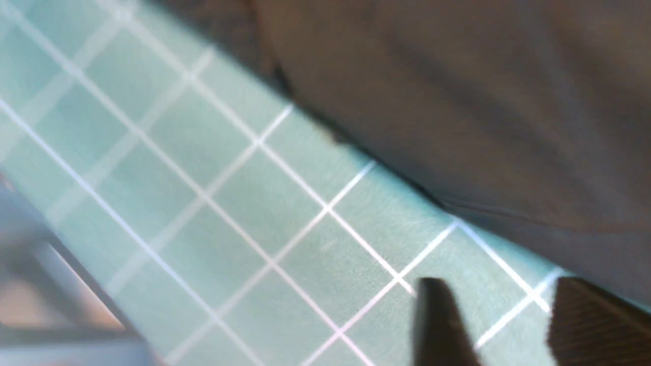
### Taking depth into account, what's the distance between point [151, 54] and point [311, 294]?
0.150 m.

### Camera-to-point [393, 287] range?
0.231 m.

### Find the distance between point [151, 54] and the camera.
0.241 m.

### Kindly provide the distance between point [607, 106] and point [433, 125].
0.082 m.

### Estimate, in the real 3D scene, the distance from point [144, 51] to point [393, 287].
0.177 m.

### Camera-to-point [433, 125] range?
0.229 m.

